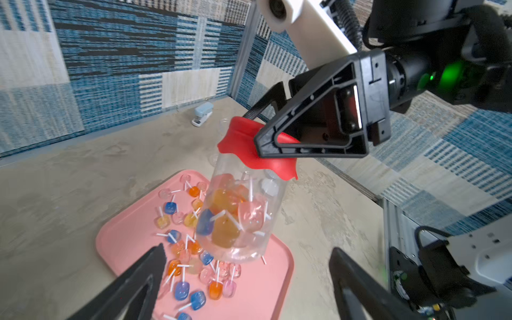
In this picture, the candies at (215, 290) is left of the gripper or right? left
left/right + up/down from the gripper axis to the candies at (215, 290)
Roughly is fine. 5 cm to the left, 22 cm down
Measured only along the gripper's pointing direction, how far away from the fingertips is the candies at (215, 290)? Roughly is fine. ~10 cm
